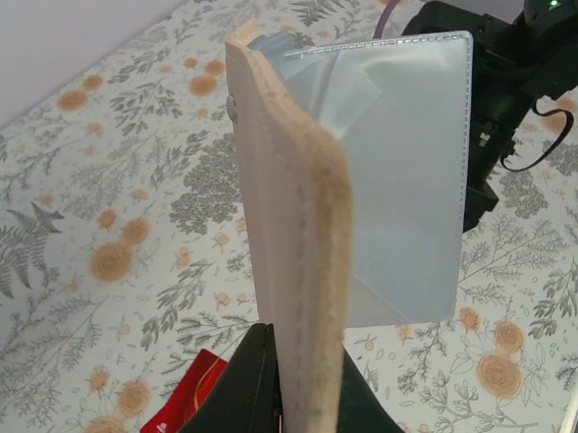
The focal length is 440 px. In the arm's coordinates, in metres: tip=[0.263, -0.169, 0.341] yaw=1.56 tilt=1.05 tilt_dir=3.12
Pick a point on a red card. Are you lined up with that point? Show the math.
Red card: at (194, 388)
Where the gripper would land if lowered vertically: (292, 347)
Gap right in the image ≈ -0.089 m
Gap up in the image ≈ 0.056 m (as if seen from straight overhead; perspective puts the point's pixel below the landing spot)
Image right, in the arm's axes = (cos(yaw), sin(yaw)) = (cos(1.56), sin(1.56)) = (0.011, 1.000)
Image up, in the arm's axes = (-sin(yaw), cos(yaw)) = (-1.000, 0.011)
Move = gap right × image right + gap up × image up = -0.089 × (0.011, 1.000) + 0.056 × (-1.000, 0.011) = (-0.057, -0.088) m
New position = tip + move = (0.263, -0.169) + (-0.057, -0.088) = (0.206, -0.257) m
Length of the move = √((-0.057)² + (-0.088)²) = 0.105 m
Lined up (within 0.02 m)? 0.105 ≥ 0.02, so no
